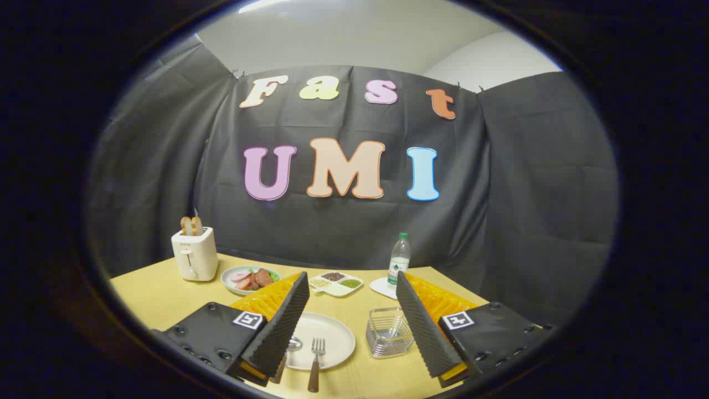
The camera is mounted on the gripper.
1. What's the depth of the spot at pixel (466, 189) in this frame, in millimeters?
Maybe 828 mm.
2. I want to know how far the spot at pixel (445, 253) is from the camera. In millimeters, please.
Estimated at 877 mm.
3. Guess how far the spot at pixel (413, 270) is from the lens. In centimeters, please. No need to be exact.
Somewhere near 79 cm.
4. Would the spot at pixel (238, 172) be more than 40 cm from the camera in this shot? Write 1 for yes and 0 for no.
1
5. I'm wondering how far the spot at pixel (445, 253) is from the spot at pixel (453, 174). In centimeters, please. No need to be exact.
Just about 48 cm.
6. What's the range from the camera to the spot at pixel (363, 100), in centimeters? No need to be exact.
81 cm.
